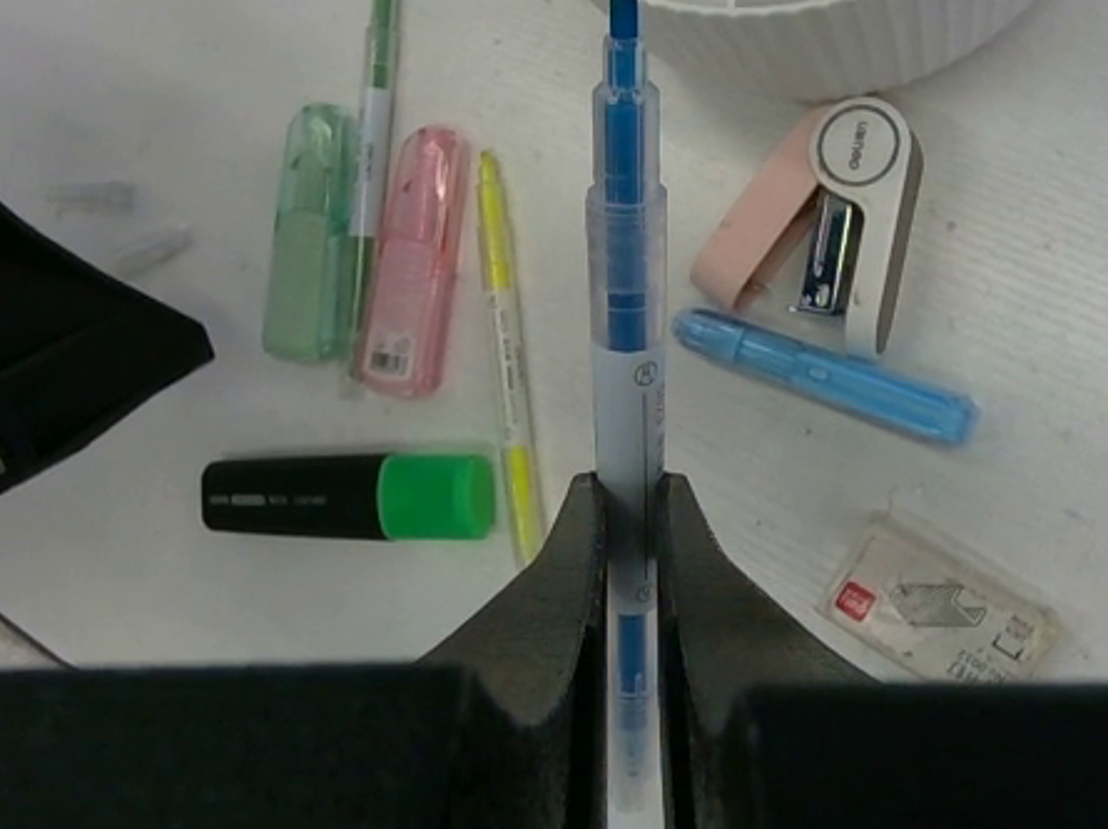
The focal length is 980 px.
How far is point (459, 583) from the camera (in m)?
0.309
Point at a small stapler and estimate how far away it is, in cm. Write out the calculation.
Position in the image: (835, 190)
Edges: (749, 184), (906, 240)
Apparent size = sqrt((906 - 749)**2 + (240 - 184)**2) = 167 px
Physical size ~ 4.4 cm
Depth = focal length * physical size / apparent size = 980 * 4.4 / 167 = 25.8 cm
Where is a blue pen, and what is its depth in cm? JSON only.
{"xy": [623, 197], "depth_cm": 12.0}
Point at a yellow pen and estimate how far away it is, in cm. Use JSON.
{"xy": [519, 464], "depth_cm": 29.9}
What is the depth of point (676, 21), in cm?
20.3
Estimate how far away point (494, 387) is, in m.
0.307
